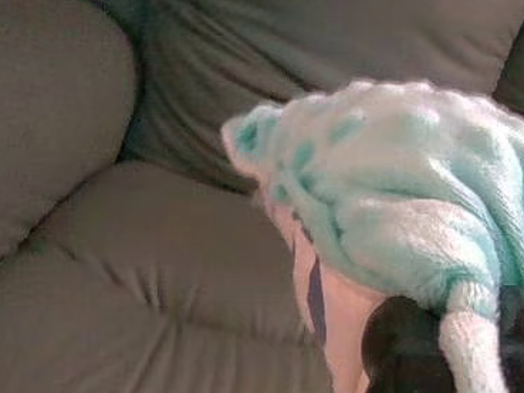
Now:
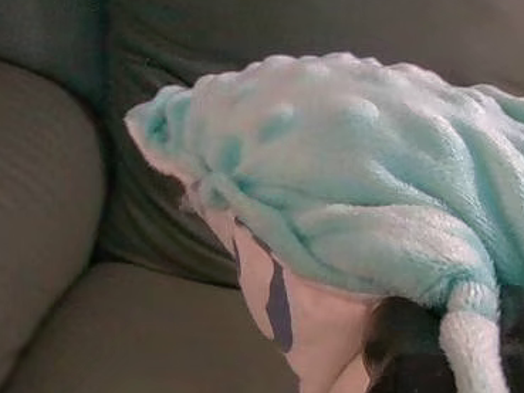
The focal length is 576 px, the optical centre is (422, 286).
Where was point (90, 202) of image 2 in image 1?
[124, 105]
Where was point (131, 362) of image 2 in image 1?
[143, 222]
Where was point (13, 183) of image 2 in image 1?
[68, 77]
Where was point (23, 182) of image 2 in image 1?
[75, 78]
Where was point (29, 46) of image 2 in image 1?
out of view
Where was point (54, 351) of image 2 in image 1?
[85, 206]
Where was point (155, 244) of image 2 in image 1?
[172, 145]
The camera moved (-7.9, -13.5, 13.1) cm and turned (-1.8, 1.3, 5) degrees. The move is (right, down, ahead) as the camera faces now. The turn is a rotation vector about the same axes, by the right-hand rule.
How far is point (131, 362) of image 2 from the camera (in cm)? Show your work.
Same point in image 1: (143, 222)
Lens distortion: small
Without the rotation = (143, 222) rotated by (1.8, -1.3, -5) degrees = (120, 228)
Parallax in y = 228 - 362 = -134 px
Pixels from centre = 228 - 286 = -58 px
Depth = (focal length · move down - pixels from centre · move ahead) / parallax = (576 · (-13.5) - (-58) · 13.1) / (-134) = (-7776 - (-759.8)) / (-134) = -7016.2 / (-134) = 52.4 cm
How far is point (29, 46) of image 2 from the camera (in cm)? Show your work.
Same point in image 1: out of view, so can't triangulate
Depth by eye ≈ 58.7 cm
